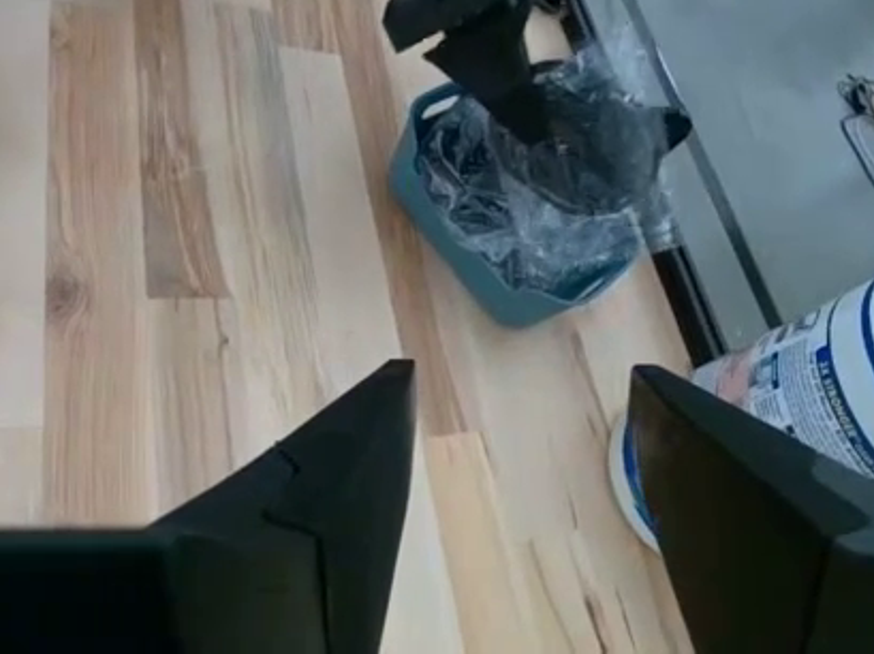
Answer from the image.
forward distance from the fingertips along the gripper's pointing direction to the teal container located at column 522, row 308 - 11 inches
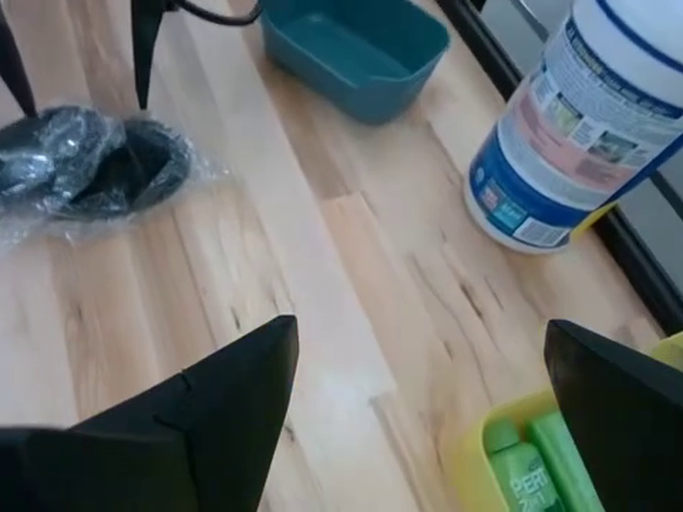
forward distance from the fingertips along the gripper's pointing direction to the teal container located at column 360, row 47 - 15 inches
